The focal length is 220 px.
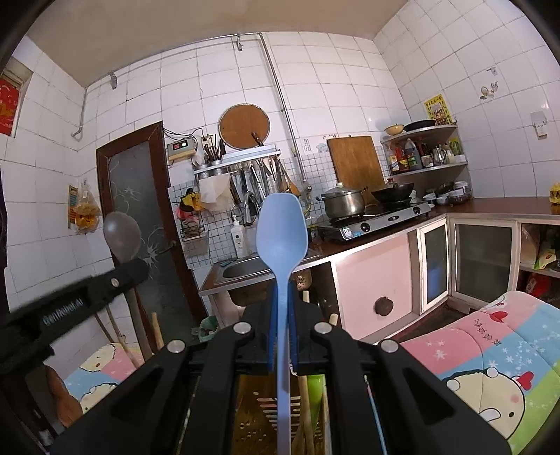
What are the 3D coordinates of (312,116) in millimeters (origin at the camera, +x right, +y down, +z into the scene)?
(247, -895, 1519)

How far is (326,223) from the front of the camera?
1.345 meters

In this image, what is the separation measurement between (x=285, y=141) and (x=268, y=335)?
1.573 meters

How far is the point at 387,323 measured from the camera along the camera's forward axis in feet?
3.811

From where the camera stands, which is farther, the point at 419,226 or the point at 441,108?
the point at 441,108

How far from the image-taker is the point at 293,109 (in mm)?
1488

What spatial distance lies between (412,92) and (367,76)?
0.488 meters

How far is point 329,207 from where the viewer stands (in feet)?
4.066

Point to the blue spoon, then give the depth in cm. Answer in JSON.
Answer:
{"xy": [281, 237], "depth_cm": 13.9}

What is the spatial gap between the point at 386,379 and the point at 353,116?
193.5cm

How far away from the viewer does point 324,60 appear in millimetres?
1519

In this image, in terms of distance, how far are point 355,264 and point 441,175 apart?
1.342 metres

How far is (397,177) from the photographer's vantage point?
5.290 ft

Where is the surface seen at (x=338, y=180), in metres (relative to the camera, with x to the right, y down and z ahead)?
(0.437, -0.370, 1.559)

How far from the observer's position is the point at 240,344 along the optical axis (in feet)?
0.228

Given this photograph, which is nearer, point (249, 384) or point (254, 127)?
point (249, 384)

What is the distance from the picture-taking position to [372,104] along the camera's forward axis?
63.92 inches

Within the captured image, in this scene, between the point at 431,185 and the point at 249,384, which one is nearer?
the point at 249,384
